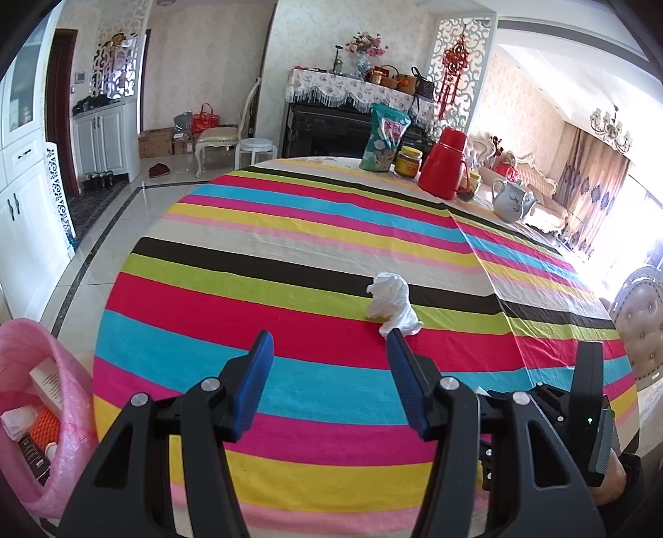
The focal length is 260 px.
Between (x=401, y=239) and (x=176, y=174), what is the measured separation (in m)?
2.877

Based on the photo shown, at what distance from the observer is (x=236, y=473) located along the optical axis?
0.148 metres

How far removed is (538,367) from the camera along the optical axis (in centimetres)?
28.2

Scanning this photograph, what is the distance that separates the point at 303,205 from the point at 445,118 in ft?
8.259

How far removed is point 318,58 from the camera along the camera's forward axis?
1.876 meters

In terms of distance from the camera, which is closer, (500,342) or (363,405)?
(363,405)

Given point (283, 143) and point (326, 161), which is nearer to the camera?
point (326, 161)

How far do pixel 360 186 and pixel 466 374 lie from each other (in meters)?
0.545

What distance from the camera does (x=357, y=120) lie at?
2.107 meters

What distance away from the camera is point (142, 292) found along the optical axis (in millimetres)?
263

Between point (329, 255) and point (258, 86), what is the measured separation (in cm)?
261.0

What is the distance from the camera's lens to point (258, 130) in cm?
227.3

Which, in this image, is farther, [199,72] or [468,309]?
[199,72]

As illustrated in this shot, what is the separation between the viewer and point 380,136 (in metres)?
0.722

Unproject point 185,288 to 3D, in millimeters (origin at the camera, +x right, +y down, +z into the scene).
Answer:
(-184, 20, 288)

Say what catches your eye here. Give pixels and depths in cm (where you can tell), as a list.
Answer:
- striped-cloth bench (290, 265): 36.2 cm
- pink-lined waste bin (62, 418)
- crumpled white tissue (392, 304): 27.7 cm

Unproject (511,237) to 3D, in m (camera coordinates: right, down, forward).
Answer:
(0.577, -0.111, 0.663)

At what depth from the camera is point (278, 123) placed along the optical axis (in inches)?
88.99
